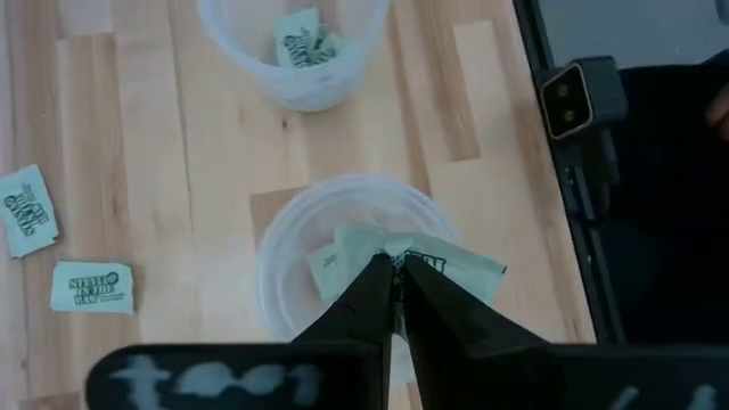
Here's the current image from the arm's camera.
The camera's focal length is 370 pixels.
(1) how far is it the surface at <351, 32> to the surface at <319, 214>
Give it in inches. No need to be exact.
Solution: I'd say 7 inches.
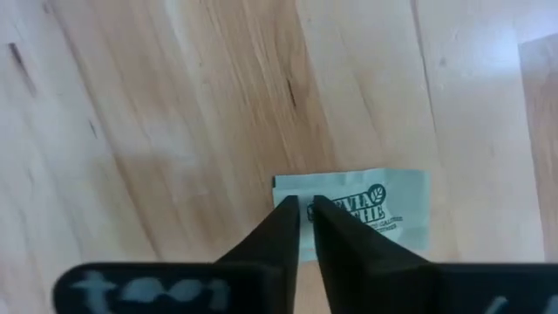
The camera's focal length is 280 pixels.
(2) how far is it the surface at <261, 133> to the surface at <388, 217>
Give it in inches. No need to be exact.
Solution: I'd say 2 inches.
